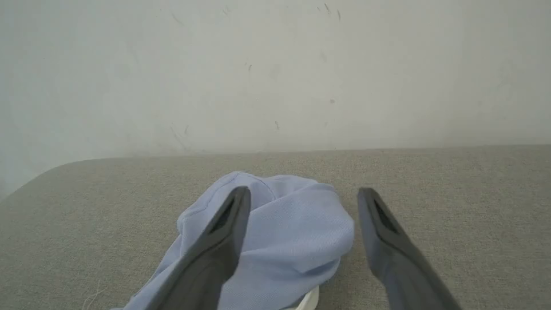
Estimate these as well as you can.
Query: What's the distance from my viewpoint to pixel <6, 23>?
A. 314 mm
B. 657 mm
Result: B. 657 mm
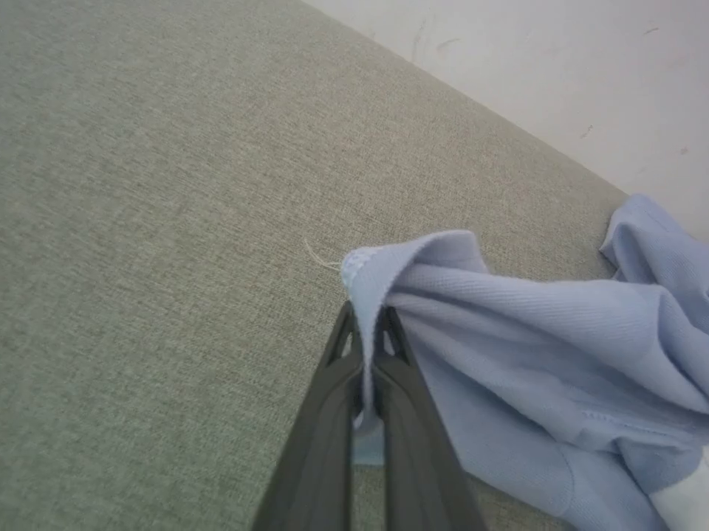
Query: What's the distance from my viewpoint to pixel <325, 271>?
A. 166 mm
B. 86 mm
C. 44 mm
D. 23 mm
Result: A. 166 mm
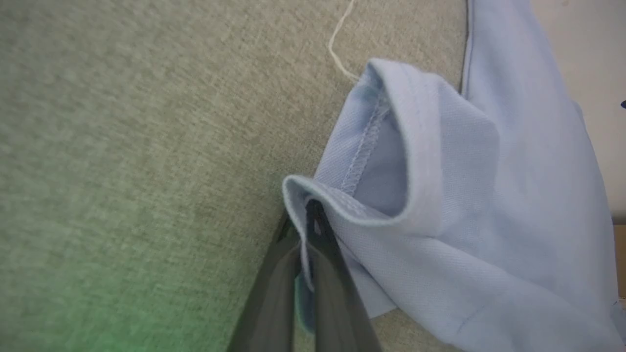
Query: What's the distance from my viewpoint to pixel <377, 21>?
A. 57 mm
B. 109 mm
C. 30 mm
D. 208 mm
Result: B. 109 mm
